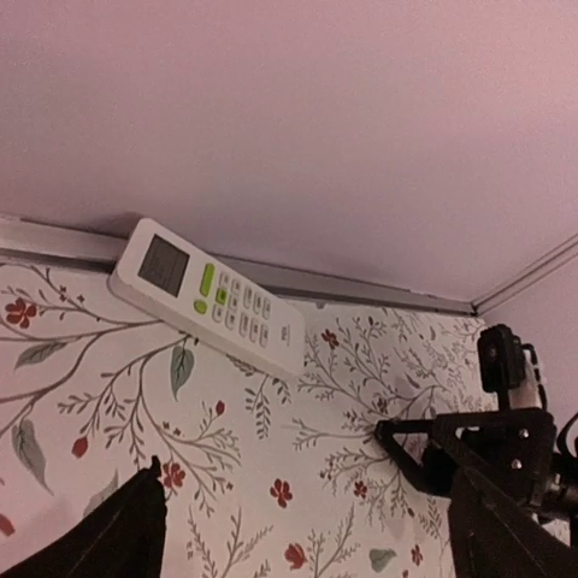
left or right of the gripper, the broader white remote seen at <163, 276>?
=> Left
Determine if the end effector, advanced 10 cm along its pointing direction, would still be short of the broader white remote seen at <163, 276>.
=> Yes
